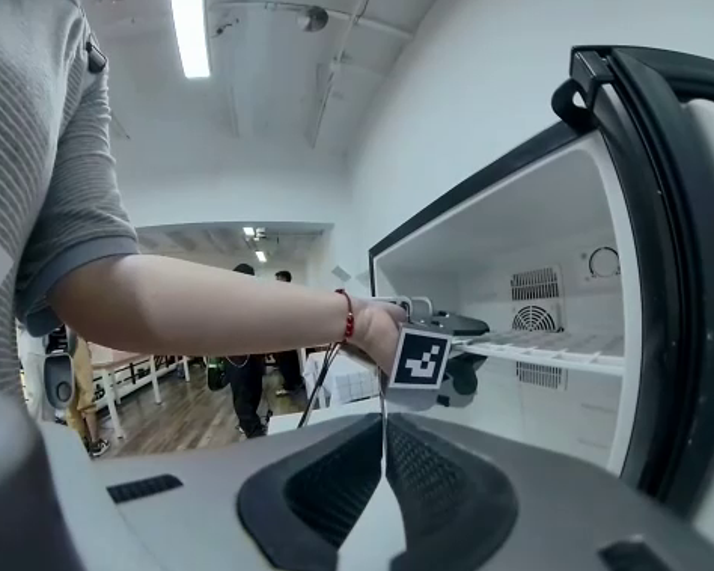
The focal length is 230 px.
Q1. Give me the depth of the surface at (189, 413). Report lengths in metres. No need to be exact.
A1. 2.4m

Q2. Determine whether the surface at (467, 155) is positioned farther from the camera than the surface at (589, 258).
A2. yes

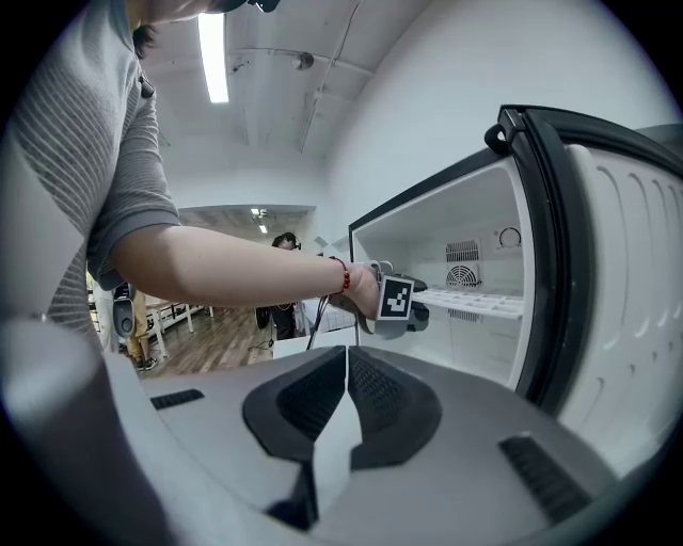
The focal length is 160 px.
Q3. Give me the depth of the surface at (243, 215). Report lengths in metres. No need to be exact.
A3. 3.6m

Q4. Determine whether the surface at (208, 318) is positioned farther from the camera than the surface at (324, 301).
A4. yes

